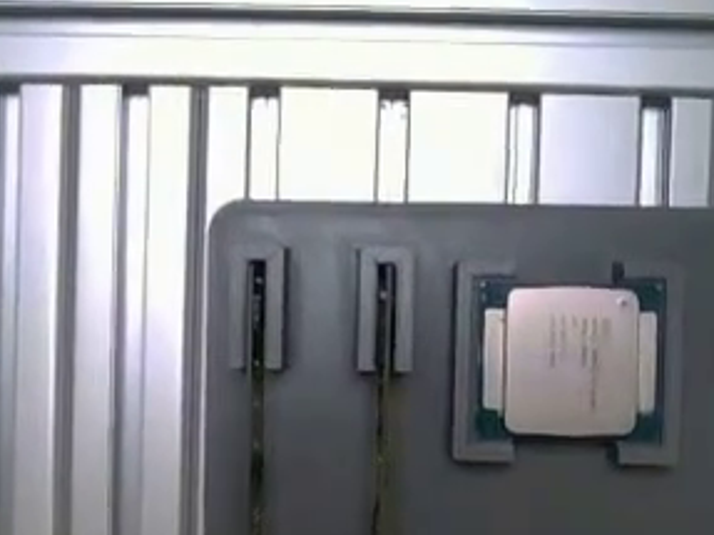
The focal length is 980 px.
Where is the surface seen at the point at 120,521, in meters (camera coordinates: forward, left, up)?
(0.295, 0.074, -0.079)

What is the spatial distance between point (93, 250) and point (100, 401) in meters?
0.047

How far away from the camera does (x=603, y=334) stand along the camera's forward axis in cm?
28.0

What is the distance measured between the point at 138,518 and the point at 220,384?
0.168 ft

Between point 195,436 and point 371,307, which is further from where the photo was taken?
point 195,436

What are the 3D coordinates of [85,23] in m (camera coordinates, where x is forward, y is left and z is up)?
(0.306, 0.084, 0.075)

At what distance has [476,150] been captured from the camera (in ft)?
1.001

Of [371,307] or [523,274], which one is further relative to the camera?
[523,274]

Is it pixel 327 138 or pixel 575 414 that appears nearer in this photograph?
pixel 575 414

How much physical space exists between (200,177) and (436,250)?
0.249 feet

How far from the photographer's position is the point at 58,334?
29.9 centimetres

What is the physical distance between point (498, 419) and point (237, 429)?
0.250 ft

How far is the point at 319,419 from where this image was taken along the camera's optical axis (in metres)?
0.288

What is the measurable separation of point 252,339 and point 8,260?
8.8cm

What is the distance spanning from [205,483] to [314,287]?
0.068 metres

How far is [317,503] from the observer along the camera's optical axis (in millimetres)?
286

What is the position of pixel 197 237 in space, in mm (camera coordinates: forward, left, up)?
(302, 49, 9)

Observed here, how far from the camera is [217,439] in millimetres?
288

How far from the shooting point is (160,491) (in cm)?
29.6

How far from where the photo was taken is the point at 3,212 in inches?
11.86

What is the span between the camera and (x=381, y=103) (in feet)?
1.012
